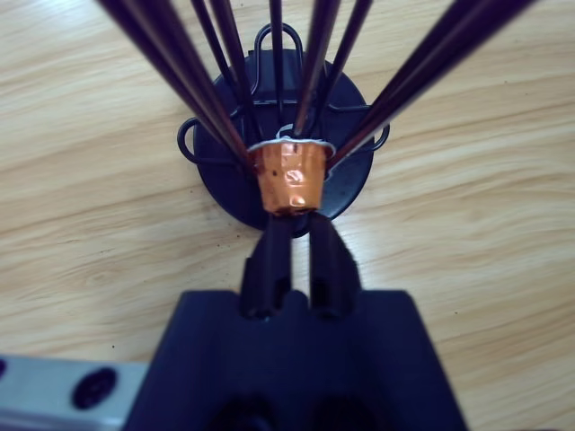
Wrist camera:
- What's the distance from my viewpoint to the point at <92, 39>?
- The point at <92, 39> appears at a camera distance of 15.9 cm.
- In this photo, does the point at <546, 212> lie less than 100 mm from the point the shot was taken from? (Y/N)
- N.
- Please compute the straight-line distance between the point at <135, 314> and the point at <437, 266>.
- The segment joining the point at <135, 314> and the point at <437, 266> has a length of 20.6 cm.
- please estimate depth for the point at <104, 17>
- The estimated depth of the point at <104, 17> from the camera is 15.8 cm.
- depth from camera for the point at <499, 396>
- Measured from the camera, the point at <499, 396> is 19.5 cm away.
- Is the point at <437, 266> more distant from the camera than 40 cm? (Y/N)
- N.
